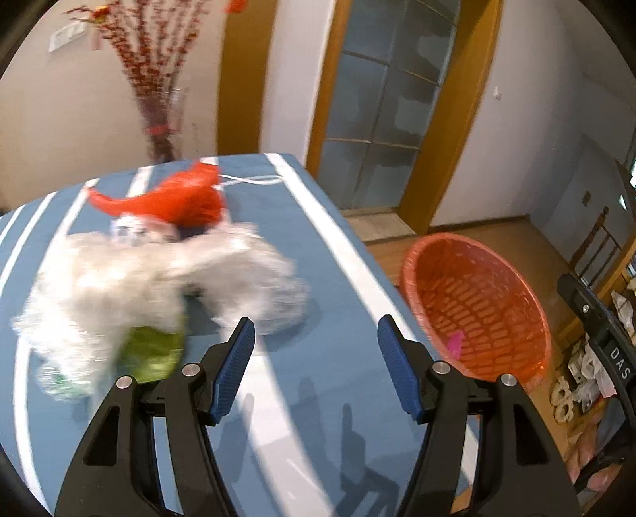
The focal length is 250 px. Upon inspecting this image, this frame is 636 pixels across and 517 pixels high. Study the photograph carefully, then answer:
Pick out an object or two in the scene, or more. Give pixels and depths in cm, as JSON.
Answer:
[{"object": "red bag", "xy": [179, 198], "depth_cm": 21.5}, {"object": "striped worktop", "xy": [301, 397], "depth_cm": 15.6}]

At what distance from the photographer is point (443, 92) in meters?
1.162

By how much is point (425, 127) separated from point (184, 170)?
160.0 centimetres

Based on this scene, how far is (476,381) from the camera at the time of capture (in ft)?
0.219

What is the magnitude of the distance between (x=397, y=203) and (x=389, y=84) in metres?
0.949

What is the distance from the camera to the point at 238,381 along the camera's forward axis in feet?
0.287

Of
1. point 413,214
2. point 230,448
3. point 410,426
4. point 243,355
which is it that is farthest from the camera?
point 413,214

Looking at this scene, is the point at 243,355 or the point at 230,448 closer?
the point at 243,355

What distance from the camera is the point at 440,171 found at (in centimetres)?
139.4

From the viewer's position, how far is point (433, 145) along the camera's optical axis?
4.540 ft

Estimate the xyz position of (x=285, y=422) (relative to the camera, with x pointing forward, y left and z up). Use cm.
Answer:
(14.0, 2.2, -11.3)

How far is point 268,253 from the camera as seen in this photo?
18.2cm

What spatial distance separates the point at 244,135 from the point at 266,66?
26.7cm

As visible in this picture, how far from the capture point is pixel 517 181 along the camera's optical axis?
186.4 centimetres

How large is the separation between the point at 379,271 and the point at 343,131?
1.213 meters

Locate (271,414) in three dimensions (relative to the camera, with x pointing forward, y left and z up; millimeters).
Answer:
(143, 32, -108)

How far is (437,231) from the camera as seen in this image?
1.793m

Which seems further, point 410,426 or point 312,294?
point 312,294
